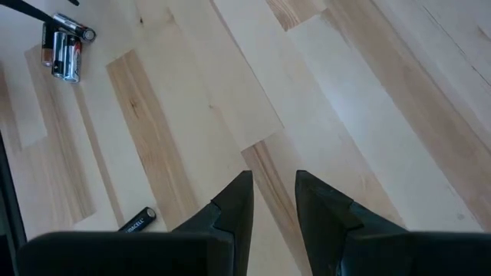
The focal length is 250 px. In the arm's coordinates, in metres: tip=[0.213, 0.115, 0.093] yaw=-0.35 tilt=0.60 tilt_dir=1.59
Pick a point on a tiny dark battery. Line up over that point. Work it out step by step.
Tiny dark battery: at (143, 218)
Where the gripper would land: (291, 186)
Offset right in the image ≈ -0.124 m
Offset up in the image ≈ -0.028 m
Image right, in the arm's axes = (cos(yaw), sin(yaw)) = (cos(-0.35), sin(-0.35)) = (0.939, -0.343)
Image up, in the arm's axes = (-sin(yaw), cos(yaw)) = (0.343, 0.939)
Move = offset right × image right + offset up × image up = -0.124 × (0.939, -0.343) + (-0.028) × (0.343, 0.939) = (-0.126, 0.016) m
New position = tip + move = (0.213, 0.115) + (-0.126, 0.016) = (0.087, 0.131) m
Length of the move = √((-0.126)² + 0.016²) = 0.127 m
Lined up before moving (within 0.02 m)? 0.127 ≥ 0.02, so no
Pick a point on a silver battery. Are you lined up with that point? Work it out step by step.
Silver battery: at (60, 35)
Where the gripper would land: (291, 186)
Offset right in the image ≈ -0.238 m
Offset up in the image ≈ 0.158 m
Image right, in the arm's axes = (cos(yaw), sin(yaw)) = (cos(-0.35), sin(-0.35)) = (0.939, -0.343)
Image up, in the arm's axes = (-sin(yaw), cos(yaw)) = (0.343, 0.939)
Move = offset right × image right + offset up × image up = -0.238 × (0.939, -0.343) + 0.158 × (0.343, 0.939) = (-0.169, 0.230) m
New position = tip + move = (0.213, 0.115) + (-0.169, 0.230) = (0.044, 0.345) m
Length of the move = √((-0.169)² + 0.230²) = 0.285 m
Lined up (within 0.02 m)? 0.285 ≥ 0.02, so no
